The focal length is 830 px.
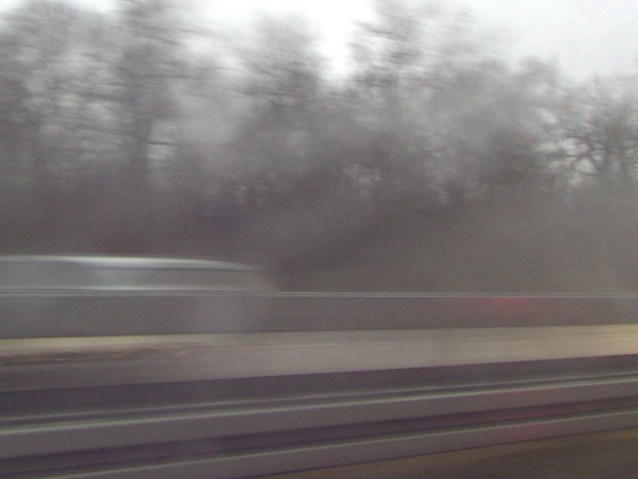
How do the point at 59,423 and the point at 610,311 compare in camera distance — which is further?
the point at 610,311

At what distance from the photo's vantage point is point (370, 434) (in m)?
4.25

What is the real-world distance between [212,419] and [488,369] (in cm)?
284

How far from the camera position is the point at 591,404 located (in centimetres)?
537

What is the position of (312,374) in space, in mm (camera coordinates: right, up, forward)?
(-48, -786, 5009)

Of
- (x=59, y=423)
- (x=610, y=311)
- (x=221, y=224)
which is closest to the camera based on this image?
(x=59, y=423)

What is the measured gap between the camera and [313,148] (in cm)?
4141

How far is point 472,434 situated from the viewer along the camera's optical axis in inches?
184

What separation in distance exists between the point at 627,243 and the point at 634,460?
47942mm

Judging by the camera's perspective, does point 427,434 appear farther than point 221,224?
No

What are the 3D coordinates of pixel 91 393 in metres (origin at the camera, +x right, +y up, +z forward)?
(-1.15, -0.75, 4.07)

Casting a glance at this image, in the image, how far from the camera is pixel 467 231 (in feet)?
150

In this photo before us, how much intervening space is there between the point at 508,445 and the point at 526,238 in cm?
4261

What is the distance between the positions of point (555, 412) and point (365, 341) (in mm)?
1296

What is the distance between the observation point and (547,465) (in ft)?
19.6

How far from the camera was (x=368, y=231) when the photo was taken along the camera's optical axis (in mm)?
48248

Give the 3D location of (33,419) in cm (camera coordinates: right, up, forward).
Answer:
(-132, -79, 365)

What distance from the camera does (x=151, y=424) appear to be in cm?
349

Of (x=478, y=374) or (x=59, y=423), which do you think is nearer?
(x=59, y=423)

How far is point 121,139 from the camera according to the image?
3710 cm

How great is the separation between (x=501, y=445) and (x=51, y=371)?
304 centimetres

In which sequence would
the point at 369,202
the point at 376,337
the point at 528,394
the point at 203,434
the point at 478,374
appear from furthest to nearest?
the point at 369,202
the point at 478,374
the point at 528,394
the point at 376,337
the point at 203,434

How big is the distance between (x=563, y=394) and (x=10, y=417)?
323 cm
